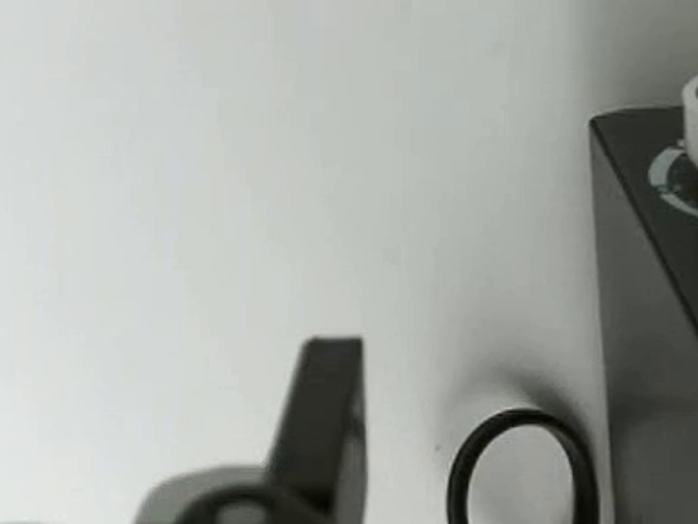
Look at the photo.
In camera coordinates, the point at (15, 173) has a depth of 332 mm.
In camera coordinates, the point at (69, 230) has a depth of 338 mm.
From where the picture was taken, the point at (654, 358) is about 248 mm away.
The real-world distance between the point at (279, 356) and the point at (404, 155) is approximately 64 mm.
